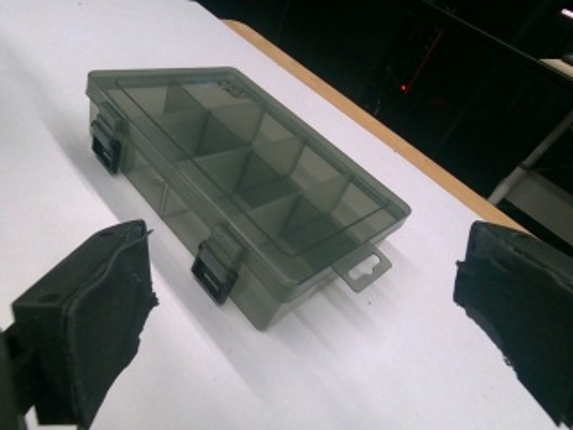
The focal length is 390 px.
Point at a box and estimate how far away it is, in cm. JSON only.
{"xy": [278, 212], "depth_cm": 23.6}
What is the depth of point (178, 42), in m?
0.47
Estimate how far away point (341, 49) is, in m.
1.48
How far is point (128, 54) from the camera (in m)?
0.40
